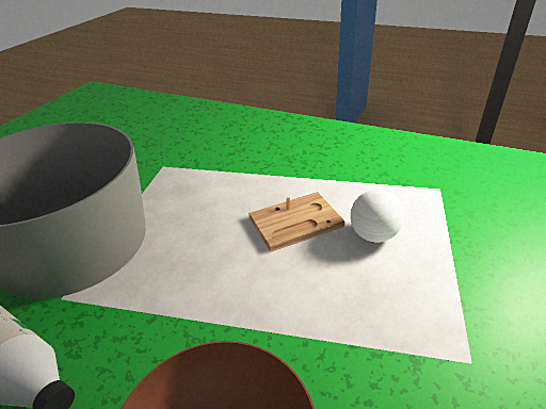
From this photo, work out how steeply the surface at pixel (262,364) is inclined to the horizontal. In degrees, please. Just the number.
70
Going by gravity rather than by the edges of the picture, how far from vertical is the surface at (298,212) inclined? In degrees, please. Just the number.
90
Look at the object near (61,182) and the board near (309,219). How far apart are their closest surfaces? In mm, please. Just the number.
142
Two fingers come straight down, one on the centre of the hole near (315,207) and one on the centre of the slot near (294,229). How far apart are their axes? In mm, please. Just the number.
55
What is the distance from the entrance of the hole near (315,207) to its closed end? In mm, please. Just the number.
4
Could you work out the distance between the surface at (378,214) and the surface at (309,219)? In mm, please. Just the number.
102
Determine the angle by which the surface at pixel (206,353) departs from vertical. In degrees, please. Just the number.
13
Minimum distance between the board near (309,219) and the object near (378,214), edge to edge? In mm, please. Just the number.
14
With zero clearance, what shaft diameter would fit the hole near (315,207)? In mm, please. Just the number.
20
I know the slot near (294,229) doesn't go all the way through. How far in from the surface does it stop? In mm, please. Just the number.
4
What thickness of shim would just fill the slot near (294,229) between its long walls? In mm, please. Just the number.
19
